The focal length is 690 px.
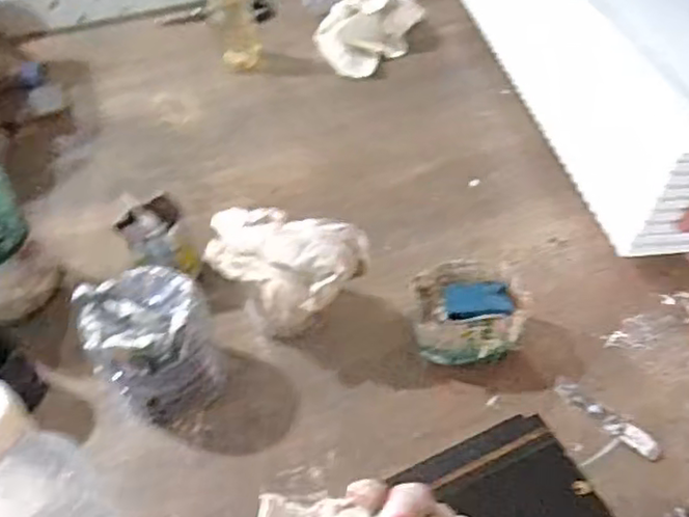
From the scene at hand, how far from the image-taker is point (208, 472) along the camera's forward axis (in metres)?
0.587

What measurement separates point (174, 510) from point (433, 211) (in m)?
0.418

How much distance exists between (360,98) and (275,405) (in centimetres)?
53.4

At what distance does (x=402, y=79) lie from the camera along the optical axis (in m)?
1.024

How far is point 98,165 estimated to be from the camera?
0.908 metres

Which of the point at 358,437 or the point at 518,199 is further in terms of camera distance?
the point at 518,199

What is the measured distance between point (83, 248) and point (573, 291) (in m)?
0.530

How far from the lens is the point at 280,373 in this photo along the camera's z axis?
0.657 meters

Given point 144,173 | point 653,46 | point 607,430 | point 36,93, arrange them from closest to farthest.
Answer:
point 607,430
point 653,46
point 144,173
point 36,93

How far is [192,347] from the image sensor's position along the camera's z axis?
0.584 meters

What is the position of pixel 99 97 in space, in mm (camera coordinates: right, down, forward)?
(-332, -221, 1007)

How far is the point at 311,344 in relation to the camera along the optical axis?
672mm

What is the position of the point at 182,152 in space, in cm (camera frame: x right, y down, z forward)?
(-20.4, -13.6, 92.5)

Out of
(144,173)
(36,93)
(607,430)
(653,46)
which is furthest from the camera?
(36,93)

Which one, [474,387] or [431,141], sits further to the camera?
[431,141]

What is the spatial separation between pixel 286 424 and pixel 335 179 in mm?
361

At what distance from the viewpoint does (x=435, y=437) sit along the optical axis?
58.2 centimetres

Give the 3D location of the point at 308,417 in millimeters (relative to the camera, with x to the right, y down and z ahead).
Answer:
(-30, 143, 621)

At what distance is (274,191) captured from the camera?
0.861 m

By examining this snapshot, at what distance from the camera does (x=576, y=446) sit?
0.572 metres

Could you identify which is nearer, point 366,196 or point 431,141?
point 366,196

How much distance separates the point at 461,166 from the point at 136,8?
26.27 inches

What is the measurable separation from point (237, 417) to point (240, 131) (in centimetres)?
46.3
